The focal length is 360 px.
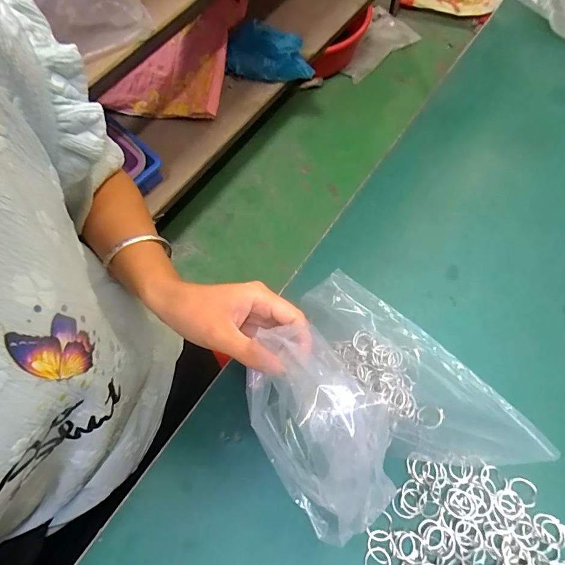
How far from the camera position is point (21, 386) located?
196mm

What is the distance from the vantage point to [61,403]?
22.2 centimetres

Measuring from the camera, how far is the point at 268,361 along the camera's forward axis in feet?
0.87

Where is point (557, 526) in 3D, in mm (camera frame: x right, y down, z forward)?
(219, 194, 291)

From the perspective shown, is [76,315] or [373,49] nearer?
[76,315]

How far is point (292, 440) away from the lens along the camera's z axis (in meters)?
0.31

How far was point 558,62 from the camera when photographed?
18.13 inches

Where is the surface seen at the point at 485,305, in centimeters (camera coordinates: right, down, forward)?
(20.2, 2.2, 36.2)

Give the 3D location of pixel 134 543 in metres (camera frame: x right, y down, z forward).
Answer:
(-0.121, 0.215, 0.300)

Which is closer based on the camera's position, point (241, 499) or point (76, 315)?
point (76, 315)

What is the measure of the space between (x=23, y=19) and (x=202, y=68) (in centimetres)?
98.4

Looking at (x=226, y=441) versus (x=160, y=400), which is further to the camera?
(x=160, y=400)

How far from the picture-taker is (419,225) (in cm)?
39.4

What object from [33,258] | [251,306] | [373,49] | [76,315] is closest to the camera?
[33,258]

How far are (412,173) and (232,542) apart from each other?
0.40 m

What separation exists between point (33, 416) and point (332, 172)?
1192 mm

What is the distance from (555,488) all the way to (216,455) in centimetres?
28.4

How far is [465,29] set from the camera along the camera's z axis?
4.506 ft

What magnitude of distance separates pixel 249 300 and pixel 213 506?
0.588 ft

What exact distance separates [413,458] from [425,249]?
20.1 centimetres

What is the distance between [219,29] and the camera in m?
1.13

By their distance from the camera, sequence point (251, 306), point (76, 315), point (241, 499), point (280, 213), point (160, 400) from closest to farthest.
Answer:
point (76, 315)
point (251, 306)
point (241, 499)
point (160, 400)
point (280, 213)

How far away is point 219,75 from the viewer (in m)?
1.08
